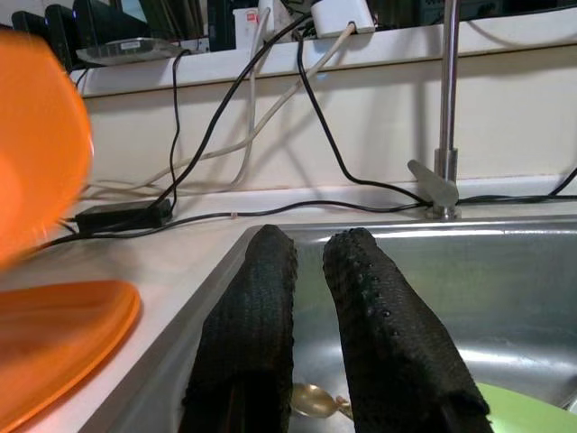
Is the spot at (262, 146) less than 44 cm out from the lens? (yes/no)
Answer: no
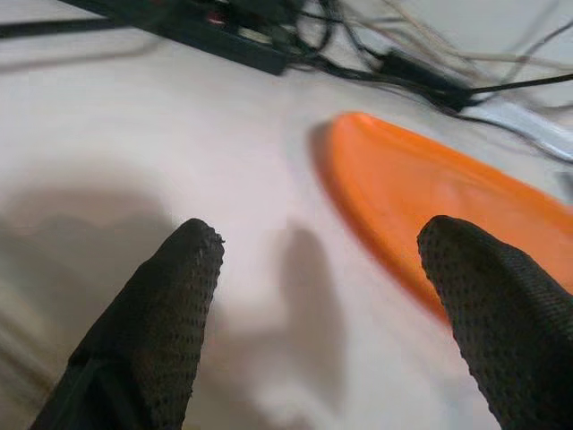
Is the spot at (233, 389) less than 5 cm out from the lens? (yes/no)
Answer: no
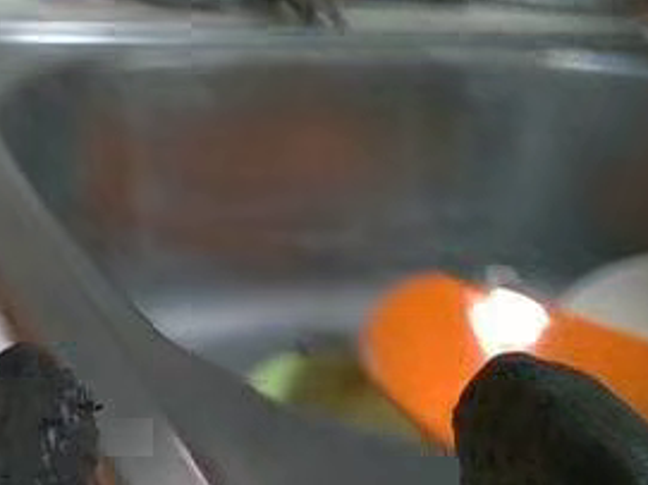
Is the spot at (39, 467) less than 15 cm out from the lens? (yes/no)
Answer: yes
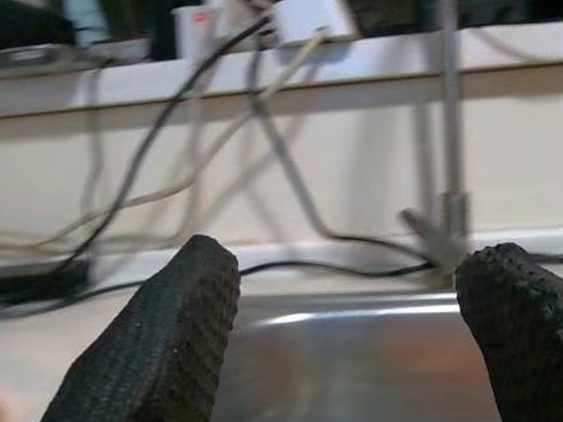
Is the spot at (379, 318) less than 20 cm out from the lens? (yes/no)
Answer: no
